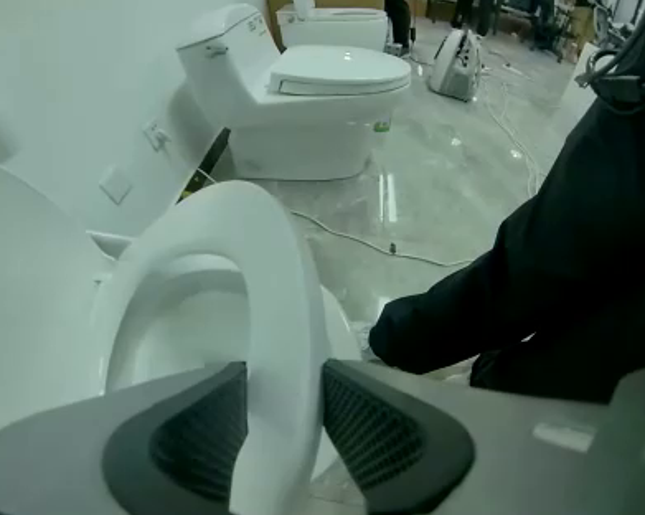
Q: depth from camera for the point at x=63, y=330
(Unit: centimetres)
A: 24.2 cm
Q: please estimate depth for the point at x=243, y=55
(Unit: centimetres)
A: 60.3 cm
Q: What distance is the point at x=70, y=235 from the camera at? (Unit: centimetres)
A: 26.2 cm
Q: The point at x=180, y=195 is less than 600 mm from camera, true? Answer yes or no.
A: no
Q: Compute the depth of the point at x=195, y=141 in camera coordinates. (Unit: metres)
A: 0.913 m
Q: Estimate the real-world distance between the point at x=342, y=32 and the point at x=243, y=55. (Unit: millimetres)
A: 946 mm
